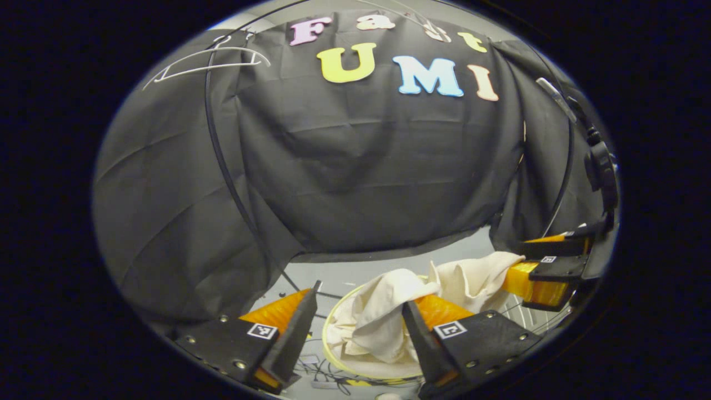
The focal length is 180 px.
estimated depth of the surface at (445, 165) (cm): 78.5
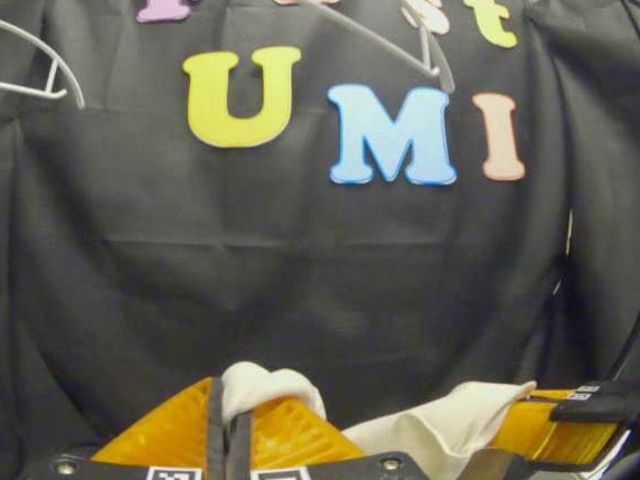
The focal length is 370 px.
estimated depth of the surface at (398, 99) (cm): 88.5
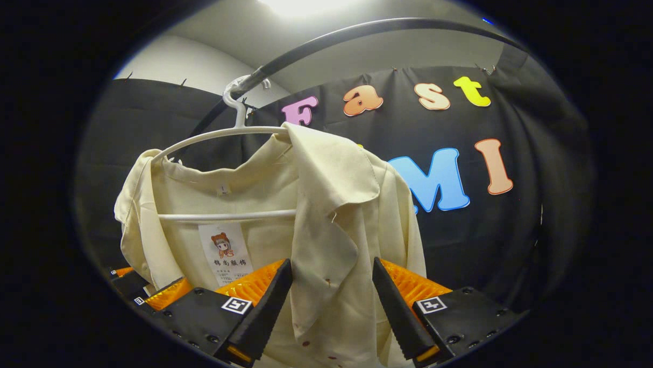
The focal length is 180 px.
estimated depth of the surface at (228, 150) (cm): 105.4
